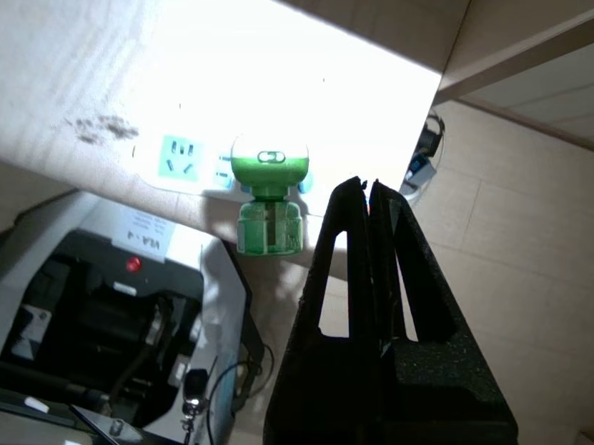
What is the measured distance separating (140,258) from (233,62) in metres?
0.664

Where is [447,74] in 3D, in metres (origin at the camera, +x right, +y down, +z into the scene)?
(0.135, -0.134, 0.403)

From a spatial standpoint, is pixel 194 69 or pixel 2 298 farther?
pixel 2 298

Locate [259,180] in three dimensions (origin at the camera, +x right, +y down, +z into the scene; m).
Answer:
(-0.025, -0.028, 0.299)

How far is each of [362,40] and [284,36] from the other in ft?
0.227

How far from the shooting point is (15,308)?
92.2cm

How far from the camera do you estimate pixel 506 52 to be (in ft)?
1.000

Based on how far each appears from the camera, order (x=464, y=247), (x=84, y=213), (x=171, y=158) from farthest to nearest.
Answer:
1. (x=464, y=247)
2. (x=84, y=213)
3. (x=171, y=158)

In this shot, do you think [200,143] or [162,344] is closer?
[200,143]

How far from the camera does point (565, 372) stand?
127.1 centimetres

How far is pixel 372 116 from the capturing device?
40.5cm

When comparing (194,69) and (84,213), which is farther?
(84,213)

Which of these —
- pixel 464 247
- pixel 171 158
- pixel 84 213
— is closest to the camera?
pixel 171 158

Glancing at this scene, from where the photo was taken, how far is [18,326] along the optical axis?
96.7 centimetres

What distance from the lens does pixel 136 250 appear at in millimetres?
923

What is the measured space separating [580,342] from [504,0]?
49.12 inches

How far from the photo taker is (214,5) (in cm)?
39.1

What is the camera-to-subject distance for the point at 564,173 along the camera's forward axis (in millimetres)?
1221

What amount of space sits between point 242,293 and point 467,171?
71.3 cm

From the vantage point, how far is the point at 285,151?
0.959 feet

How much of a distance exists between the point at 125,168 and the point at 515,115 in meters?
1.029

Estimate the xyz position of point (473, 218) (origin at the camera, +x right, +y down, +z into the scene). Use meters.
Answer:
(0.477, -0.013, 1.221)

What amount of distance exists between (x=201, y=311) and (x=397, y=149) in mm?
691
